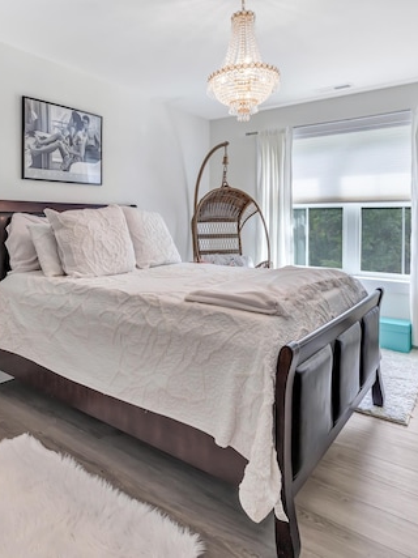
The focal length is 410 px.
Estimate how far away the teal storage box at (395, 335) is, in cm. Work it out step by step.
Opposite edges: (395, 318), (395, 351)
Real size ≈ 29.8 cm
Apparent size = 351 - 318 = 33 px
Distance from the camera = focal length · real size / apparent size = 410 · 29.8 / 33 = 370.2 cm
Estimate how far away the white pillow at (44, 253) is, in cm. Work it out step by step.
Opposite edges: (39, 223), (54, 276)
Real size ≈ 35.9 cm
Apparent size = √((54 - 39)² + (276 - 223)²) = 55 px
Distance from the camera = focal length · real size / apparent size = 410 · 35.9 / 55 = 267.6 cm
